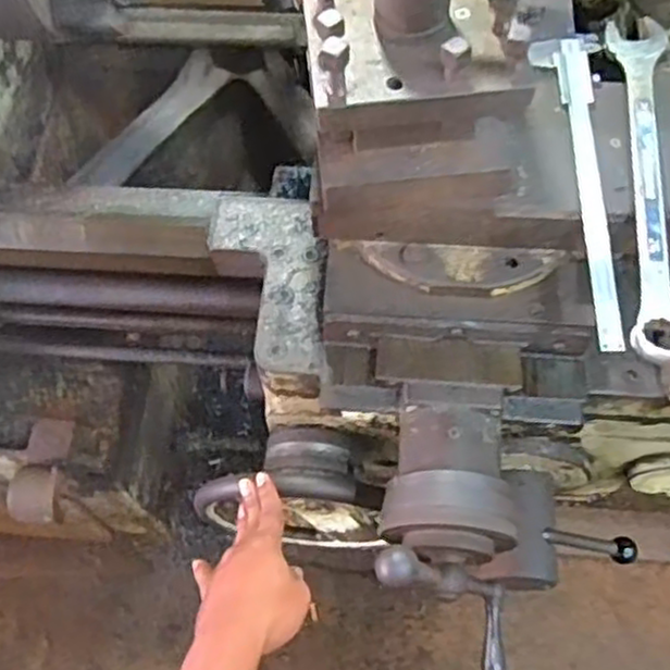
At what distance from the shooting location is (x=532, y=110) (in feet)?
2.048

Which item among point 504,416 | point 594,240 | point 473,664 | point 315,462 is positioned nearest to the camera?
point 594,240

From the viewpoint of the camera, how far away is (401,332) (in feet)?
2.103

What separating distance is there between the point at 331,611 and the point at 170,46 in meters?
1.026

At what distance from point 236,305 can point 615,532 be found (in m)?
0.844

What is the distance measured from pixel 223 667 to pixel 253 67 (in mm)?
739

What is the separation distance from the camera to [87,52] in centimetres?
100.5

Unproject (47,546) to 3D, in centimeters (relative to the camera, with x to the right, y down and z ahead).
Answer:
(-55.4, 40.7, 148.5)

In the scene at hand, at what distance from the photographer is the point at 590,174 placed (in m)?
0.591

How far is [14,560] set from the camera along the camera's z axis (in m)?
1.482

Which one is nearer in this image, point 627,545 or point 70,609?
point 627,545

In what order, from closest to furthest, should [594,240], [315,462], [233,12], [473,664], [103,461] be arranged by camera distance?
[594,240]
[315,462]
[233,12]
[103,461]
[473,664]

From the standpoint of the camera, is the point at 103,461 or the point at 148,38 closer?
the point at 148,38

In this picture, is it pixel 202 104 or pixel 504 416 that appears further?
pixel 202 104

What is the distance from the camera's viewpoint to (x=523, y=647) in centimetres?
140.6

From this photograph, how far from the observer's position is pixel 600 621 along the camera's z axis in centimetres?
140.6

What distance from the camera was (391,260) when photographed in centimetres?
63.0

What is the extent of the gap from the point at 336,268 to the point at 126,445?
649 mm

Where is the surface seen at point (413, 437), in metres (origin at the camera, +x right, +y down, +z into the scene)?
(0.064, 0.083, 0.626)

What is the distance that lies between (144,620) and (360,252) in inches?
42.44

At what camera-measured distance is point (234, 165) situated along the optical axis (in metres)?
1.151

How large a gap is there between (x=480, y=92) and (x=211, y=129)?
64.6 centimetres

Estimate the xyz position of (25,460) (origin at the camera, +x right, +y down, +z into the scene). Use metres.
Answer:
(-0.433, 0.176, 1.079)
